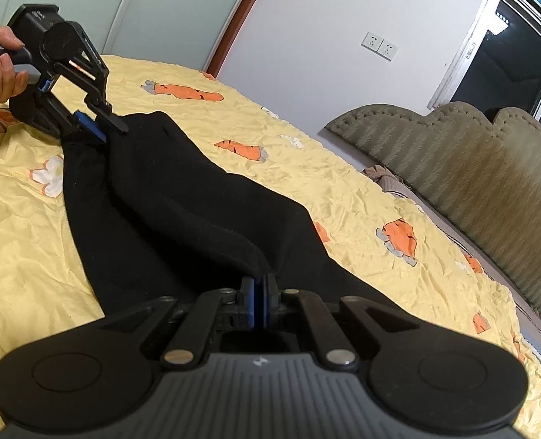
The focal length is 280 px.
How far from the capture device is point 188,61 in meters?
1.298

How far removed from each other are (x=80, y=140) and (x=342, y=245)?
0.312 metres

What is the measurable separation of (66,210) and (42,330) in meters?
0.107

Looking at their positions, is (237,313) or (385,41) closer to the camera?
(237,313)

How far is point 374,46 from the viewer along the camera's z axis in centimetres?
113.0

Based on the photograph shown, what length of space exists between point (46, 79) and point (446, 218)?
155.9 centimetres

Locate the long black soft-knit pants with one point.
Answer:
(181, 206)

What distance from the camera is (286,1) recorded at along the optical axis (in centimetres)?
118.7

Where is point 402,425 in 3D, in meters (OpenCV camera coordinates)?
(0.024, 0.037, 0.035)

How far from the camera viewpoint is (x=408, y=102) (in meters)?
1.166

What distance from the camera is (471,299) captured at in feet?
1.329

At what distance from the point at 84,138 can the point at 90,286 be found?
16.7 centimetres

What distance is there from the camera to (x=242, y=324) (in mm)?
95

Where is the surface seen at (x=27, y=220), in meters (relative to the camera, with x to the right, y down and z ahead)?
(-0.189, 0.002, 0.153)

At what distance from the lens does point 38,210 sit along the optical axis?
0.165 m

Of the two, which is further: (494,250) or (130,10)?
(494,250)

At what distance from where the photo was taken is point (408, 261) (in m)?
0.377

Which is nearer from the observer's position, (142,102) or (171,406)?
(171,406)
